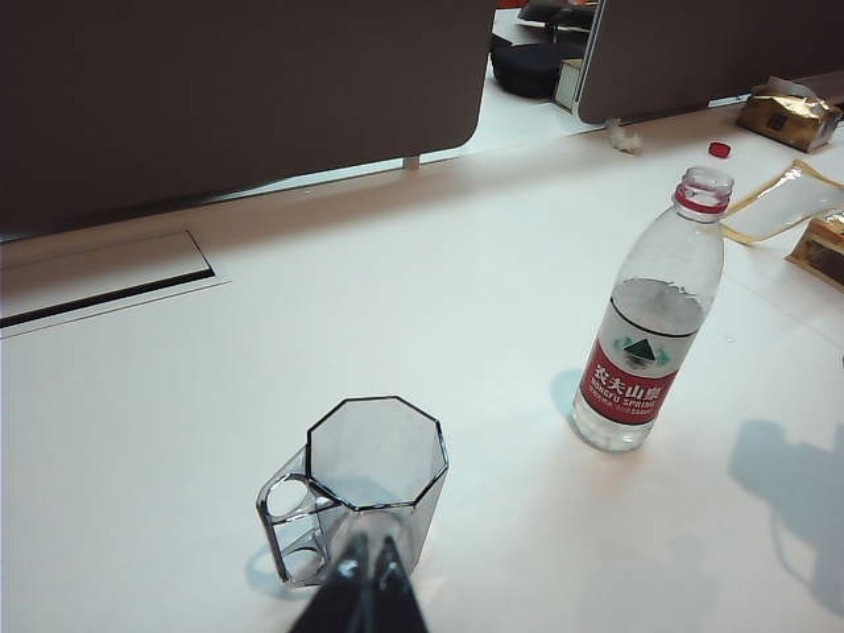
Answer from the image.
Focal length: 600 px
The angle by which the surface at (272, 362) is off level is 0 degrees.
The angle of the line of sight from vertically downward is 51 degrees.
